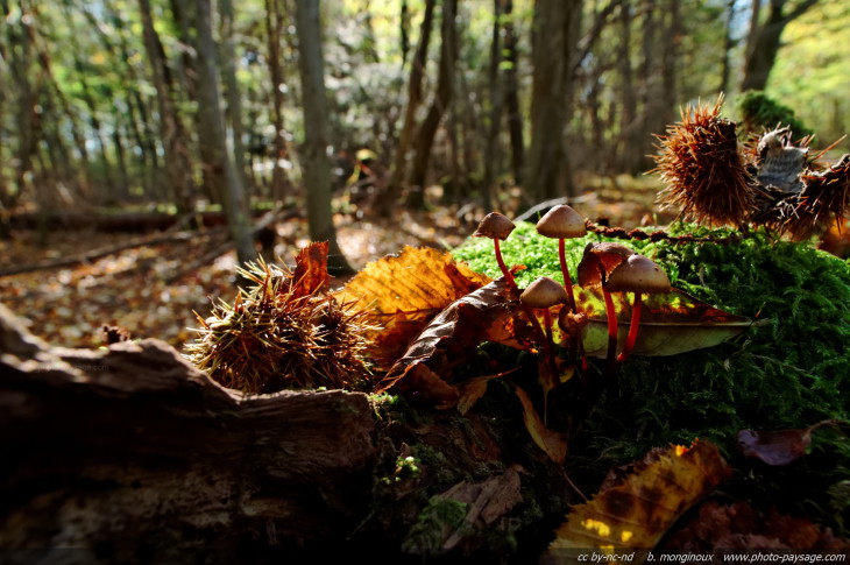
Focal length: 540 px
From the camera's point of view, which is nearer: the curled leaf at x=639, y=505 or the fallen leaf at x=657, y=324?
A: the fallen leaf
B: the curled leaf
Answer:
B: the curled leaf
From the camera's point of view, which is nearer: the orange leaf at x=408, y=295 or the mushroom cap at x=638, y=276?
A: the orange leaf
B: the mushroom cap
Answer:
B: the mushroom cap
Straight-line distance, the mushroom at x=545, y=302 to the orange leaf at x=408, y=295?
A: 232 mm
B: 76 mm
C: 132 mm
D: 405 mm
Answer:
B: 76 mm
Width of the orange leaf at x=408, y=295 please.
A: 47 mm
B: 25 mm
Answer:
A: 47 mm
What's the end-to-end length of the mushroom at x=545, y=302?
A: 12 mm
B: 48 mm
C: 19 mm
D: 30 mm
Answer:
B: 48 mm
